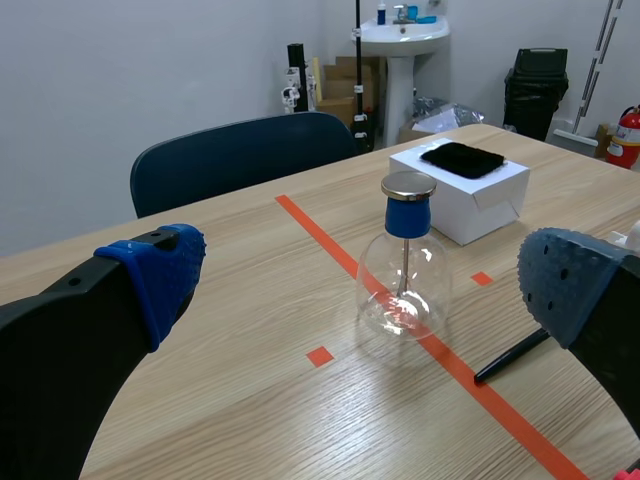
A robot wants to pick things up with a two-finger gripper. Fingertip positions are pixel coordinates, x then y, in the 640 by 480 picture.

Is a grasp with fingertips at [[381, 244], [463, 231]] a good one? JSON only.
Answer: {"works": false, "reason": "misses"}

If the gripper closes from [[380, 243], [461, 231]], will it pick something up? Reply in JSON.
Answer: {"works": false, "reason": "misses"}

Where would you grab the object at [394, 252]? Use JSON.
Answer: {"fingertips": [[375, 224], [444, 214]]}

